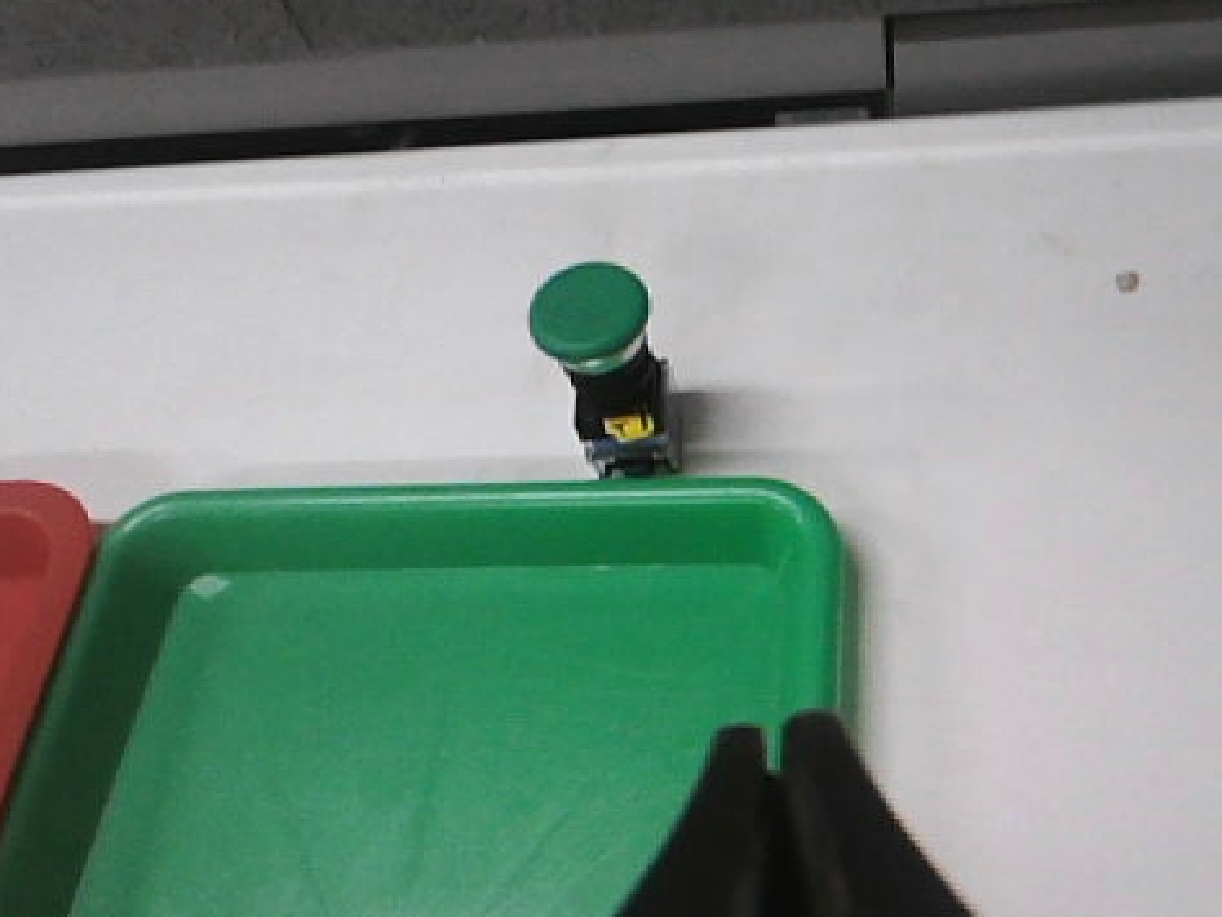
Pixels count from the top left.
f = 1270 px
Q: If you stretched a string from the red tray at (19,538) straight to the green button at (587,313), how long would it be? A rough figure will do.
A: about 220 mm
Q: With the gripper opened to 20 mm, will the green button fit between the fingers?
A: nope
